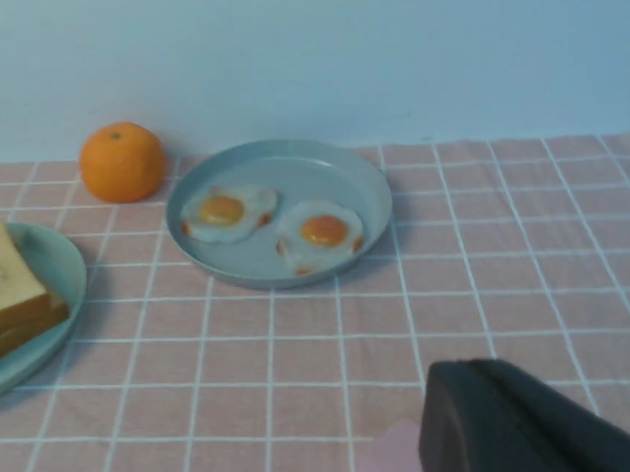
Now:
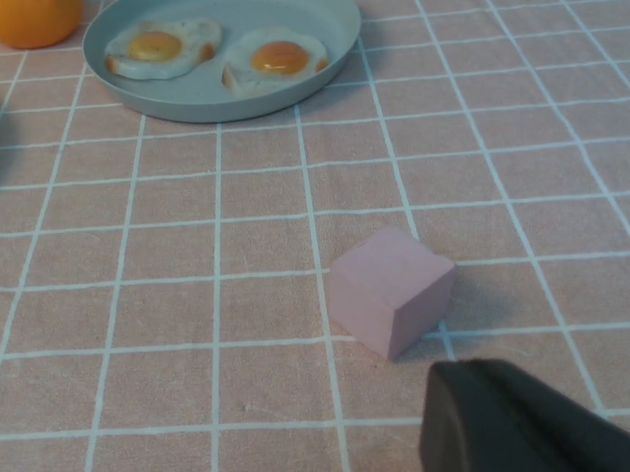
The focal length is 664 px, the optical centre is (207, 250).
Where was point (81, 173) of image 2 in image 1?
[161, 330]
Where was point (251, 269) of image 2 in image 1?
[296, 433]
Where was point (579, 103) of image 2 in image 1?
[570, 292]
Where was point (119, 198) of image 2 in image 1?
[191, 356]
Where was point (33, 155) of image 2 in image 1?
[123, 309]
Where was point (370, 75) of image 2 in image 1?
[398, 250]
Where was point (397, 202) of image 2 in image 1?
[415, 377]
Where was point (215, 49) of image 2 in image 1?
[271, 216]
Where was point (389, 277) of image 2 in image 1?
[401, 467]
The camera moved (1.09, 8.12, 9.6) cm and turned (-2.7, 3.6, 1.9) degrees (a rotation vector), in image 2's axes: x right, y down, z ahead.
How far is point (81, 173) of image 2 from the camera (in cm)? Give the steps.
In image 1: (161, 330)
Lens distortion: small
With the camera's turn undone = (161, 330) rotated by (2.7, -3.6, -1.9) degrees = (121, 301)
Disparity in y = 301 - 173 = 128 px
Pixels from centre = 301 - 250 = 51 px
Depth = (focal length · move down - pixels from centre · move ahead) / disparity = (664 · 8.12 - 51 · 9.6) / 128 = (5391.68 - 489.6) / 128 = 4902.08 / 128 = 38.3 cm
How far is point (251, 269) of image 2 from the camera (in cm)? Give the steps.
In image 1: (296, 433)
Lens distortion: small
With the camera's turn undone = (296, 433) rotated by (2.7, -3.6, -1.9) degrees = (258, 396)
Disparity in y = 396 - 269 = 127 px
Pixels from centre = 396 - 250 = 146 px
Depth = (focal length · move down - pixels from centre · move ahead) / disparity = (664 · 8.12 - 146 · 9.6) / 127 = (5391.68 - 1401.6) / 127 = 3990.08 / 127 = 31.4 cm
